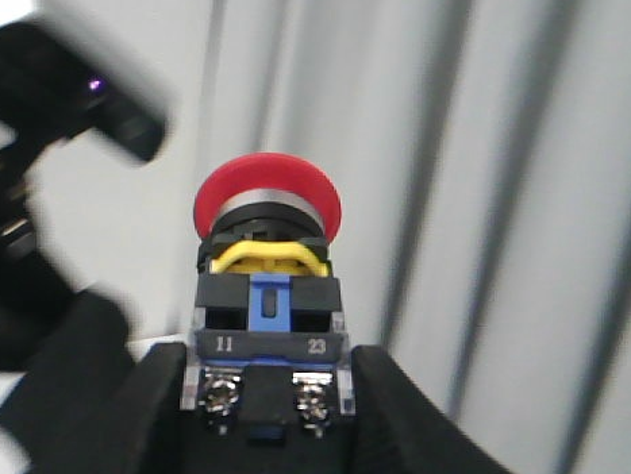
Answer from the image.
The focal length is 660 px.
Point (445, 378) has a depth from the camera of 675 millimeters.
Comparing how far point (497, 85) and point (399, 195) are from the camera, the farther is point (399, 195).
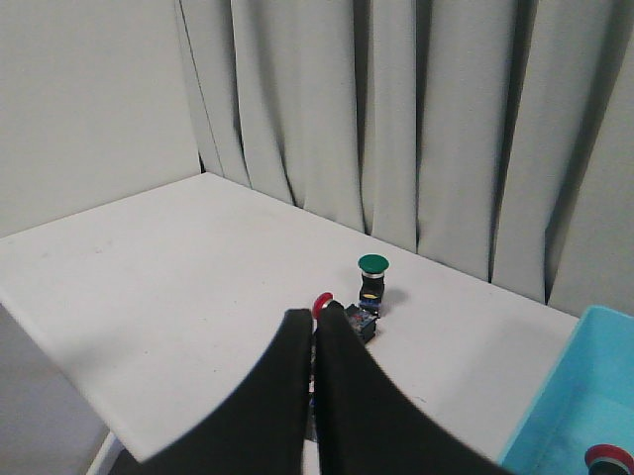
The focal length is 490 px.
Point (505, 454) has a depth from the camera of 333 millimeters.
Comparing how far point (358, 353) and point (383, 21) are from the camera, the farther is point (383, 21).
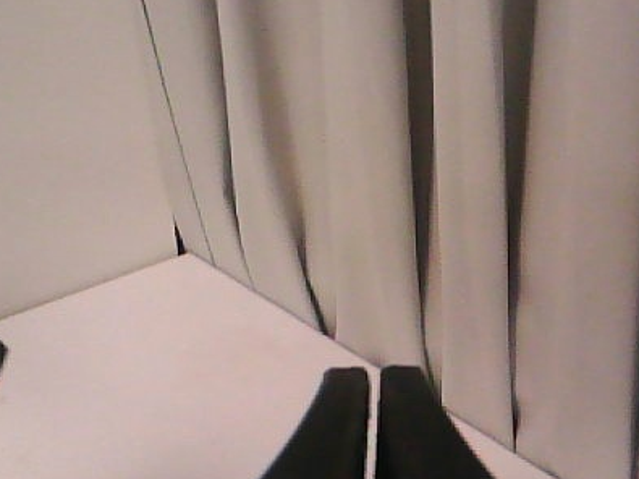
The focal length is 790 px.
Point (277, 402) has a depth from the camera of 796 millimeters.
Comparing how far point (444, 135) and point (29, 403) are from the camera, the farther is point (29, 403).
